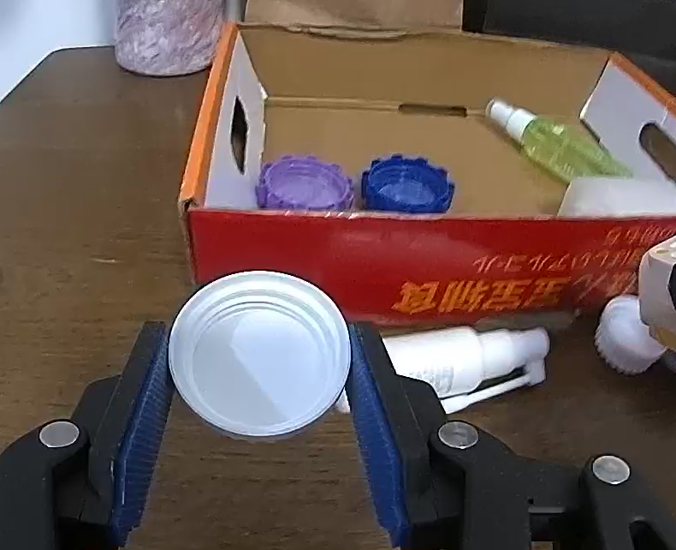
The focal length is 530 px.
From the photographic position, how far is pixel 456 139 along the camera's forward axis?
1.248 feet

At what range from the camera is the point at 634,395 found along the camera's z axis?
0.226 metres

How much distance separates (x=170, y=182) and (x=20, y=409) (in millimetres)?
174

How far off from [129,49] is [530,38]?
36.1cm

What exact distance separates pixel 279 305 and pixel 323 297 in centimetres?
1.0

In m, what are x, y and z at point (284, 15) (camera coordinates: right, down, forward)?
(-0.045, -0.236, 0.441)

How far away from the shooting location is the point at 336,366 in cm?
11.4

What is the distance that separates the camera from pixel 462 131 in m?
0.390

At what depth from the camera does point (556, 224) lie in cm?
20.5

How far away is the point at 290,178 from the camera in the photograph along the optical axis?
0.289m

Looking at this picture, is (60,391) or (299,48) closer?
(60,391)

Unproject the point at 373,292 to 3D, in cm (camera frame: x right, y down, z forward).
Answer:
(1.5, 0.8, 22.5)

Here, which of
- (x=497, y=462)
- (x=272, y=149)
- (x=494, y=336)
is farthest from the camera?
(x=272, y=149)

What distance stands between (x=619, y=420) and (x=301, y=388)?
181 mm

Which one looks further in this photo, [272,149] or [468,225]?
[272,149]

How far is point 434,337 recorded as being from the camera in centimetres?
21.1

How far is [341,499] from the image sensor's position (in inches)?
7.32

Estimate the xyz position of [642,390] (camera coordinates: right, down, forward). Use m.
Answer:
(0.153, 0.062, 0.228)

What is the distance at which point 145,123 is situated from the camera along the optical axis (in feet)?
1.202

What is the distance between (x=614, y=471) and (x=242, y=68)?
332mm

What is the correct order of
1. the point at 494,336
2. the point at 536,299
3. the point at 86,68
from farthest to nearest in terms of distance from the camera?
1. the point at 86,68
2. the point at 536,299
3. the point at 494,336

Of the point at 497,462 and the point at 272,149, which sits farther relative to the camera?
the point at 272,149

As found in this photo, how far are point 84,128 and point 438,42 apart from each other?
280mm
